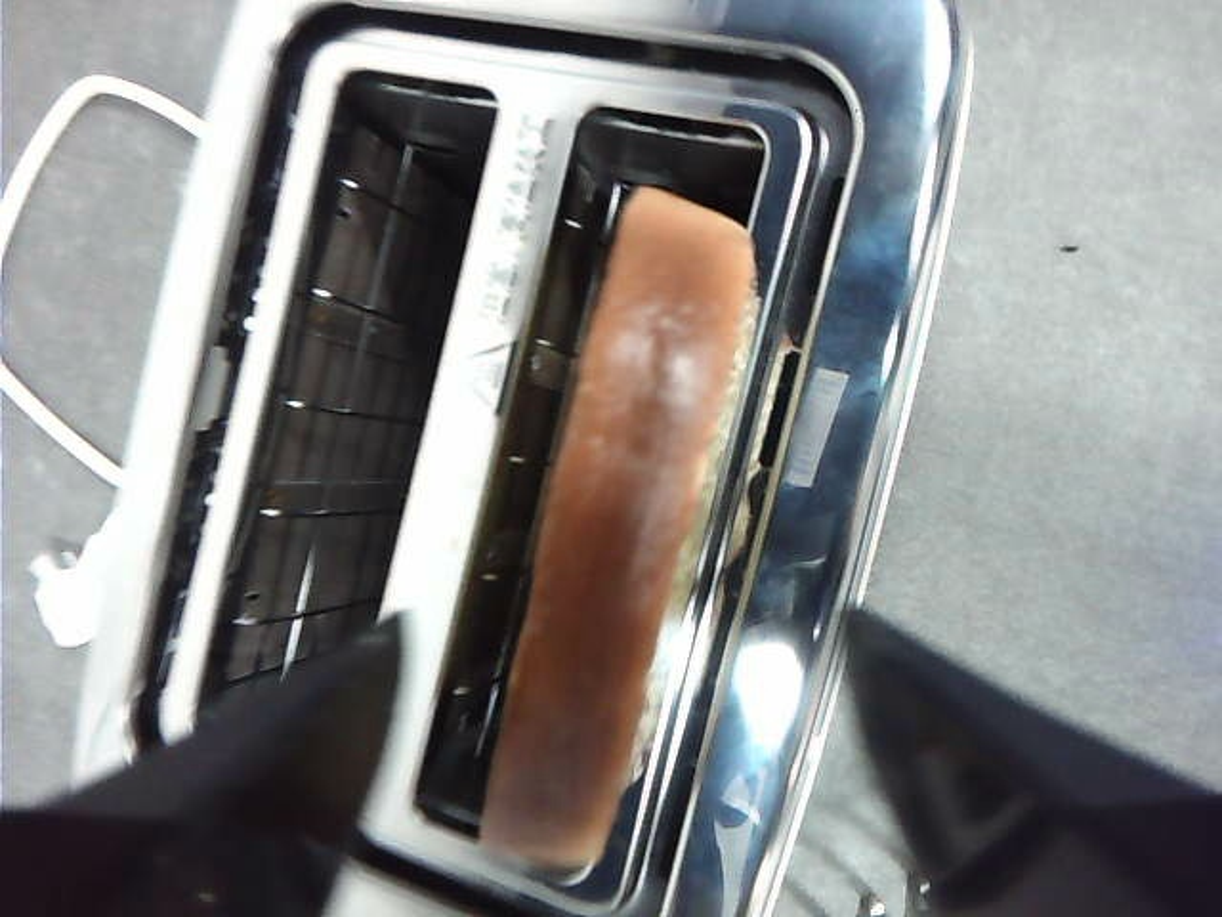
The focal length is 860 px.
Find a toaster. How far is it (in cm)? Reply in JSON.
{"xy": [413, 172], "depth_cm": 21.5}
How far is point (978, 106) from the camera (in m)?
0.32
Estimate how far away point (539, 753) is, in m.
0.09
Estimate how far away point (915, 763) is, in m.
0.09
